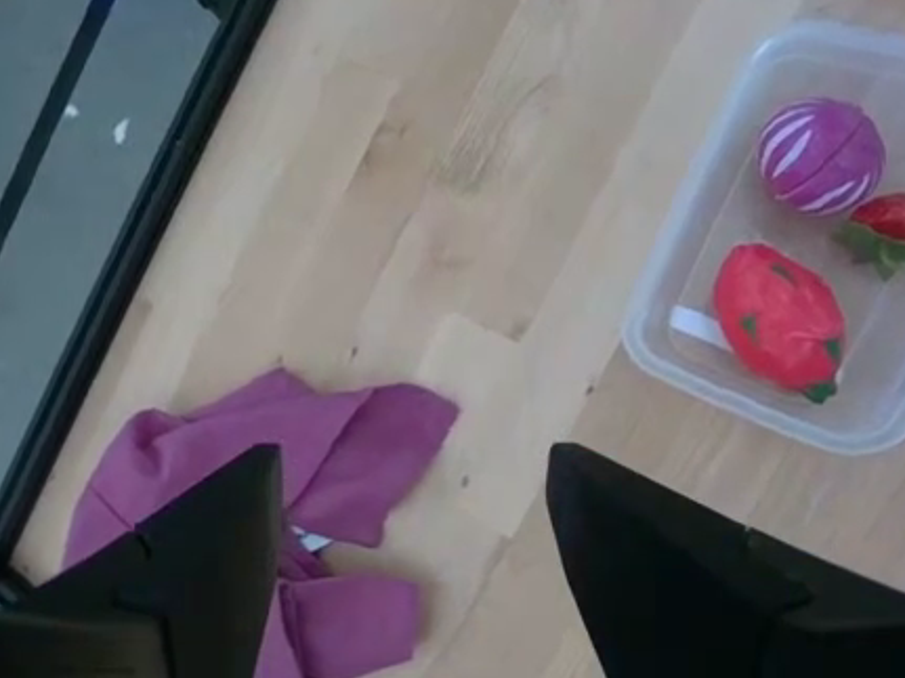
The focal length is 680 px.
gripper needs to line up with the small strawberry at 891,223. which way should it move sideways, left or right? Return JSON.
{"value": "right"}
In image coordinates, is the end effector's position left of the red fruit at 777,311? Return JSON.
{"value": true}
